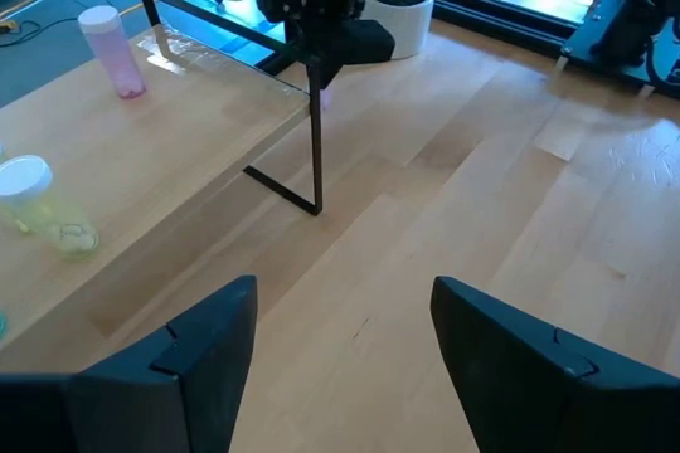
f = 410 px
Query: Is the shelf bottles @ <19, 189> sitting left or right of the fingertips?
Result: left
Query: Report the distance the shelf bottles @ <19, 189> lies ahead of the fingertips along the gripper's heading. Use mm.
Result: 88
